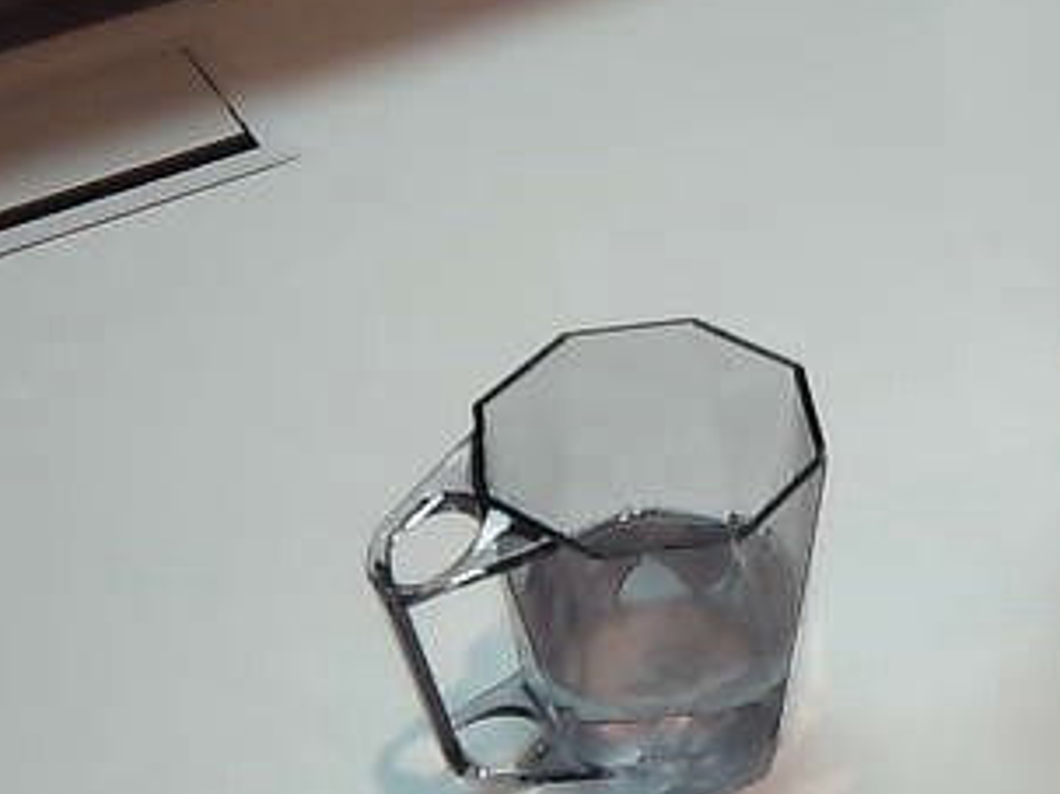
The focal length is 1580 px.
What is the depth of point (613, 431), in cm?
39.1
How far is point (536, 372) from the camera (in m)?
0.37
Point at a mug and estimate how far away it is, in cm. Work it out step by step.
Pixel: (634, 473)
Endpoints: (547, 782), (632, 328)
Size in pixels = sqrt((632 - 547)^2 + (782 - 328)^2) = 462 px
Real size: about 11.6 cm
Distance = focal length * real size / size in pixels = 1580 * 11.6 / 462 = 39.7 cm
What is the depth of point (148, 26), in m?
0.70
